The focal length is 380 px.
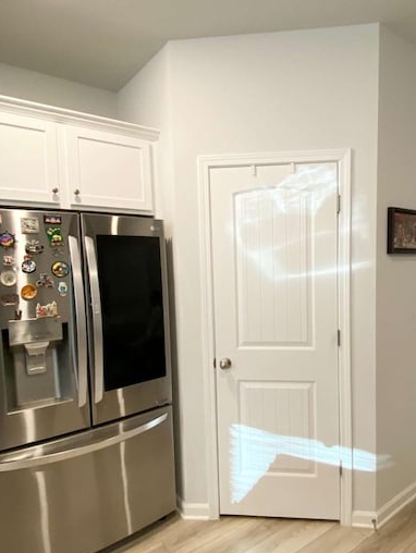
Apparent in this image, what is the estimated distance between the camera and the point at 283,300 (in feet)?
6.93

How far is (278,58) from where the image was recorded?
2.09m

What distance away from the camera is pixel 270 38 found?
6.87 ft

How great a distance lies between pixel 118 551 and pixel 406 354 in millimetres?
1976

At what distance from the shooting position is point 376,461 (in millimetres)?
2055

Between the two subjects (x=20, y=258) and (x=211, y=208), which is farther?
(x=211, y=208)

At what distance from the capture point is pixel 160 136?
230 centimetres

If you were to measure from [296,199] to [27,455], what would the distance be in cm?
182

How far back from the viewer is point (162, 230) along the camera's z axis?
2185 mm

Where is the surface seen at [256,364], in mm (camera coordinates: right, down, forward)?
(291, 507, 2166)

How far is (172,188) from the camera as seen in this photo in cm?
223

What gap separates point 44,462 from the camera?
1874mm

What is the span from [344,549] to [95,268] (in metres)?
1.96

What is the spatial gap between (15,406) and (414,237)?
2.28 meters

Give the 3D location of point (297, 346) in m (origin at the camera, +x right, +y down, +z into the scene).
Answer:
(0.52, 0.40, 2.11)

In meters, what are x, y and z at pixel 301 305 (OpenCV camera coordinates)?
(0.53, 0.16, 2.09)

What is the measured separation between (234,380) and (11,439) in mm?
1105

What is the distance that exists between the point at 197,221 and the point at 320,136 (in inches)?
32.1

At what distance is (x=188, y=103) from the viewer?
7.21 feet
